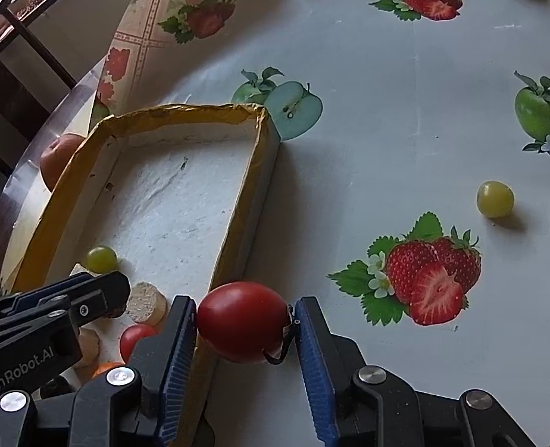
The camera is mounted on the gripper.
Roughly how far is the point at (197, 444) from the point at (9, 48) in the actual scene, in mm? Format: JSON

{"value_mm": 1215}

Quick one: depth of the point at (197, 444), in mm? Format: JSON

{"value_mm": 194}

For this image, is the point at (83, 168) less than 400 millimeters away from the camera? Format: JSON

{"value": true}

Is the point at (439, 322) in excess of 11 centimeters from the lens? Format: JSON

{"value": true}

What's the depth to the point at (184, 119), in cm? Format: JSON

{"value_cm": 31.1}

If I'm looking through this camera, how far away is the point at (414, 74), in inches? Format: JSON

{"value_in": 10.7}

